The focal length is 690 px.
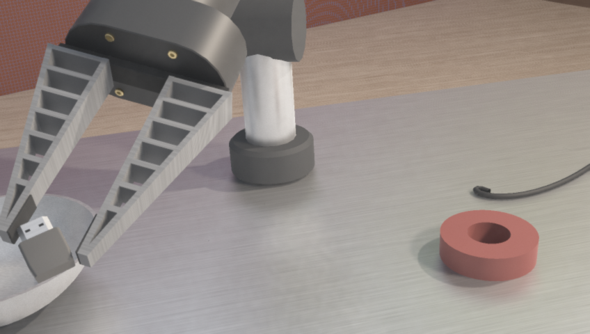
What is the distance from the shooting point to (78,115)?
34.1cm

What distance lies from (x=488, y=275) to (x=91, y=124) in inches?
97.41

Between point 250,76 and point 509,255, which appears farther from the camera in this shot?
point 250,76

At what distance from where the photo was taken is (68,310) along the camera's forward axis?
1.624ft

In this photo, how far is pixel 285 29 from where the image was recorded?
59.7 centimetres

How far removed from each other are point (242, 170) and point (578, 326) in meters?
0.329

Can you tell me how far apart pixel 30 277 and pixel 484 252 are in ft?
1.113

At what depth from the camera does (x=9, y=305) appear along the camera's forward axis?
43.9 cm

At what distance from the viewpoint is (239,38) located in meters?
0.372

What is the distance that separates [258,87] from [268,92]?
0.010 meters

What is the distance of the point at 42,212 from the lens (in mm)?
565

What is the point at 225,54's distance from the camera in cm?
35.9

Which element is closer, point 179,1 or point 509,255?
point 179,1

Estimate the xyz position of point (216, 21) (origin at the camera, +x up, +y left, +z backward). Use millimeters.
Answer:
(76, 41, -362)

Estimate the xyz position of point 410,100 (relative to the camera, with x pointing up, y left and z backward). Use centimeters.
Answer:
(8.1, -14.2, -85.0)

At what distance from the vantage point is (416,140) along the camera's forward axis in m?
0.738

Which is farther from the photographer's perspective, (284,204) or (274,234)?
(284,204)
